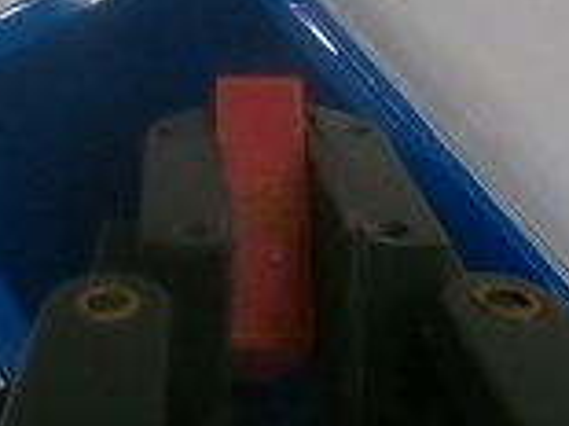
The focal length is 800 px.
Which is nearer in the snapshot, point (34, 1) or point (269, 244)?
point (269, 244)

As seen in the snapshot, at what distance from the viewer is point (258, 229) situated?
0.307 ft

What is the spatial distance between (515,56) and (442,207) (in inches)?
1.91

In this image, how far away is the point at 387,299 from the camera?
78 millimetres

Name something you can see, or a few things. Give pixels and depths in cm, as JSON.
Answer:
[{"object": "flat red block", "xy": [266, 218], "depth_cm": 9.4}, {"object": "shallow blue tray", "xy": [34, 134], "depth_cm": 13.4}]

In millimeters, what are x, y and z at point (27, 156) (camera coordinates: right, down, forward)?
(-44, -10, 132)

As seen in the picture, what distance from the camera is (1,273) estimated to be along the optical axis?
12.5 centimetres

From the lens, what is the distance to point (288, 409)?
0.12 meters

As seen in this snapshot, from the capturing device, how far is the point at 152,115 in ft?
0.45

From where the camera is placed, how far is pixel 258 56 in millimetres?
145

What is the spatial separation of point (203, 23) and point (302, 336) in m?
0.07

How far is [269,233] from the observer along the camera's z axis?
0.09 meters

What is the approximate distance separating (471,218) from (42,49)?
8.0cm

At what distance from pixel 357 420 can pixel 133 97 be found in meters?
0.08

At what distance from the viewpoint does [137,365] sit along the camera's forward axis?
6.4 cm

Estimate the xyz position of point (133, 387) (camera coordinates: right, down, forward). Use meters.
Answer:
(-0.012, 0.013, 0.061)
